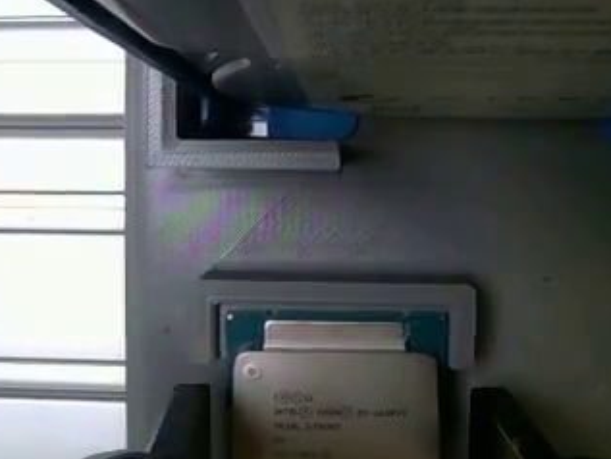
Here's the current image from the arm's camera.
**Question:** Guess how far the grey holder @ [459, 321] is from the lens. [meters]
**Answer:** roughly 0.152 m

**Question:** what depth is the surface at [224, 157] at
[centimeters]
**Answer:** roughly 12.5 cm

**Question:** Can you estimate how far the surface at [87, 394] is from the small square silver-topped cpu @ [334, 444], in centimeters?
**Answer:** roughly 6.1 cm

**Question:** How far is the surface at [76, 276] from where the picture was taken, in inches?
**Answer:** roughly 6.8 in

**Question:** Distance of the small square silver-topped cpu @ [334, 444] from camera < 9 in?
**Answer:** yes

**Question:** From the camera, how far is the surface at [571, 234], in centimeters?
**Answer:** roughly 16.1 cm

